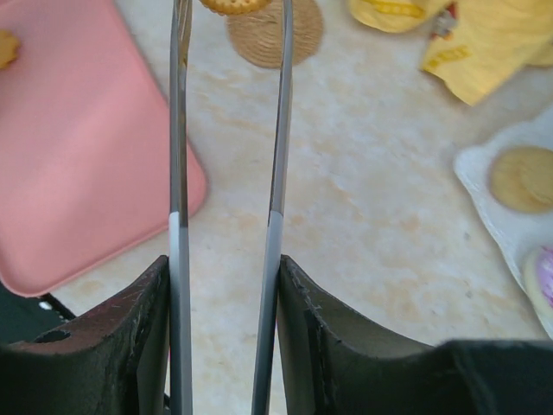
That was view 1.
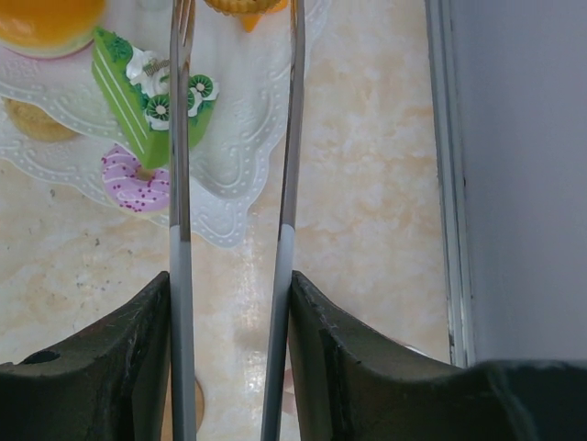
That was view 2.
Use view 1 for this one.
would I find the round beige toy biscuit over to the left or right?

right

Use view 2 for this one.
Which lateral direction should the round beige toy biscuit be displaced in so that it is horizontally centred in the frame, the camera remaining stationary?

right

